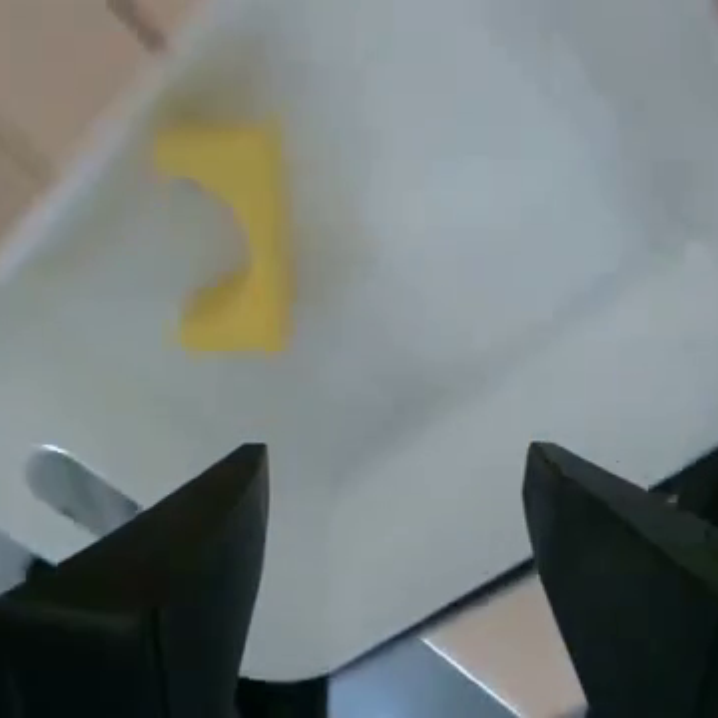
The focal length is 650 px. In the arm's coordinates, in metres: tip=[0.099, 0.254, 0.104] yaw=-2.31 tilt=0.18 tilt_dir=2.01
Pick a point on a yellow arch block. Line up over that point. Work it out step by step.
Yellow arch block: pixel (224, 158)
Going straight down, the gripper lands at: (395, 251)
Offset right in the image ~ -0.047 m
Offset up in the image ~ 0.031 m
Image right, in the arm's axes = (cos(yaw), sin(yaw)) = (cos(-2.31), sin(-2.31)) = (-0.674, -0.739)
Image up, in the arm's axes = (-sin(yaw), cos(yaw)) = (0.739, -0.674)
Move = offset right * image right + offset up * image up = -0.047 * (-0.674, -0.739) + 0.031 * (0.739, -0.674) = (0.055, 0.014) m
New position = tip + move = (0.099, 0.254) + (0.055, 0.014) = (0.154, 0.268) m
Length of the move = sqrt(0.055**2 + 0.014**2) = 0.057 m
Lined up before moving (within 0.02 m)? 0.057 >= 0.02, so no
